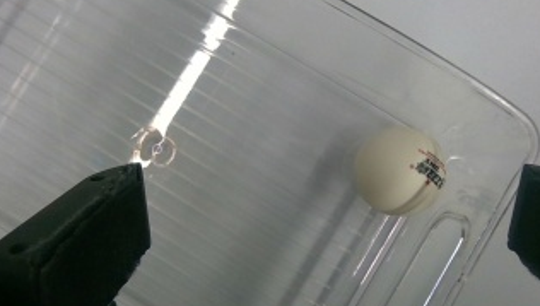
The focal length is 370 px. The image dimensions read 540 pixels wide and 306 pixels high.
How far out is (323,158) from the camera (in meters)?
0.193

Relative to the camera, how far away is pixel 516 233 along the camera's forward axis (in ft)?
0.267

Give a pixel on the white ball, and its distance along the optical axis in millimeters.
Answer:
(399, 171), 151 millimeters

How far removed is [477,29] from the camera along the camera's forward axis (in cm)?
19.2

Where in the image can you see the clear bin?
(499, 110)

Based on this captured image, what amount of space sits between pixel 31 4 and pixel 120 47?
5.4cm

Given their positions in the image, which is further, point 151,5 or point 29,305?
point 151,5

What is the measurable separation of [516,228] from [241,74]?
0.148 meters

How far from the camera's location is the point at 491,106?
190mm

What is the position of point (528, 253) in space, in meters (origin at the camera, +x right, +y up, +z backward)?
(0.058, -0.022, -0.078)

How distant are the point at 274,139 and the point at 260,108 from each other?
1.8cm

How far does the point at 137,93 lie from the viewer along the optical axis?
0.659 feet

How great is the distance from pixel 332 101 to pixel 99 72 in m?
0.124

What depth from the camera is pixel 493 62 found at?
191 millimetres

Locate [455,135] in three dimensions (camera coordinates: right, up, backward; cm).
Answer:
(9.9, 0.9, -19.1)

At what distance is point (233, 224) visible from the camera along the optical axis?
0.196 m

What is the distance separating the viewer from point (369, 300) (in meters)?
0.192
